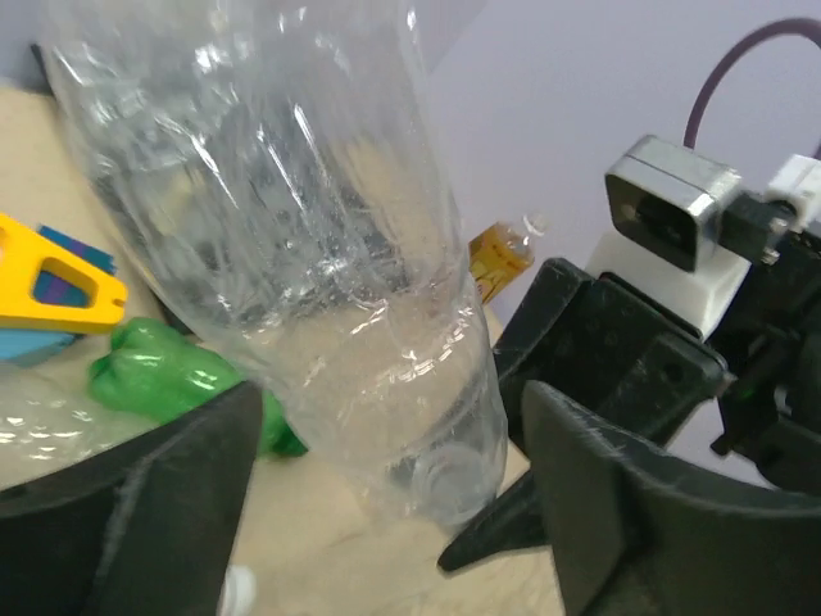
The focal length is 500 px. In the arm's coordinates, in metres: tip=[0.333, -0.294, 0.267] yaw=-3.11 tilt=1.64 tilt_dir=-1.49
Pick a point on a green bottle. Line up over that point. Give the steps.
Green bottle: at (155, 375)
Spot straight below the gripper: (137, 606)
Gap right in the picture ≈ -0.049 m (as if seen from straight overhead; perspective puts the point's pixel right of the landing spot)
Gap up in the picture ≈ 0.107 m
Picture right, in the arm's axes = (cos(yaw), sin(yaw)) = (cos(-3.11), sin(-3.11)) = (-1.000, -0.032)
Picture up, in the arm's axes = (-sin(yaw), cos(yaw)) = (0.032, -1.000)
Move = gap right × picture right + gap up × picture up = -0.049 × (-1.000, -0.032) + 0.107 × (0.032, -1.000) = (0.052, -0.105) m
Goal = tip + move = (0.333, -0.294) + (0.052, -0.105) = (0.385, -0.399) m
Length of the move = √(0.052² + (-0.105)²) = 0.117 m
Lined up before the move (within 0.02 m)? 0.117 ≥ 0.02, so no
